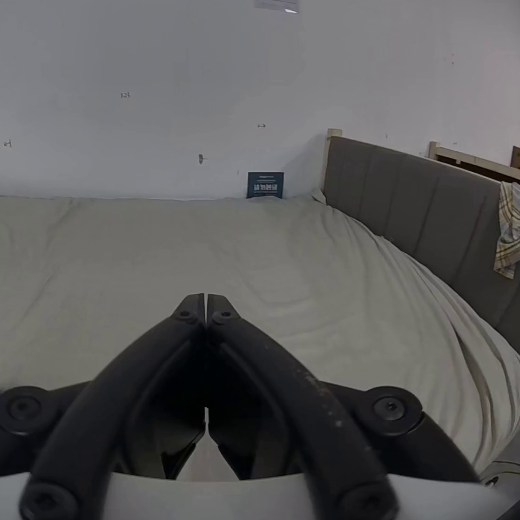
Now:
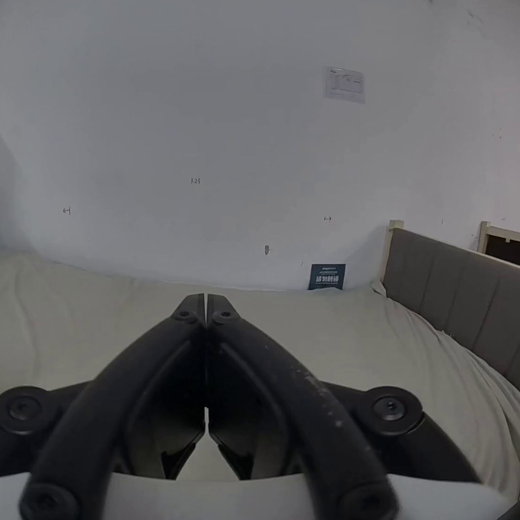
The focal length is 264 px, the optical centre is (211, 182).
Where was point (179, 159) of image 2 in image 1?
[108, 76]
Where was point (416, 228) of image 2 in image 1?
[354, 136]
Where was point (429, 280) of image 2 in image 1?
[366, 183]
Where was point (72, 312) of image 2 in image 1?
[11, 233]
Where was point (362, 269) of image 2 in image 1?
[302, 178]
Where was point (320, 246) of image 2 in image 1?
[255, 153]
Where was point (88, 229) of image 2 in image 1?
[28, 158]
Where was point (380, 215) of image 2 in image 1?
[317, 125]
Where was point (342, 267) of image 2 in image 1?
[281, 175]
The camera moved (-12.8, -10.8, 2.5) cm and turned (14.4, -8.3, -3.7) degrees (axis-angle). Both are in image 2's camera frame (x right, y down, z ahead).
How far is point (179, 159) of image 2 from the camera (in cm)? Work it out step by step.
Same point in image 1: (108, 76)
Lens distortion: too large to triangulate
Estimated depth ≈ 115.3 cm
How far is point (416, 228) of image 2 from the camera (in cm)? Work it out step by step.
Same point in image 1: (354, 136)
Lens distortion: too large to triangulate
Estimated depth ≈ 108.8 cm
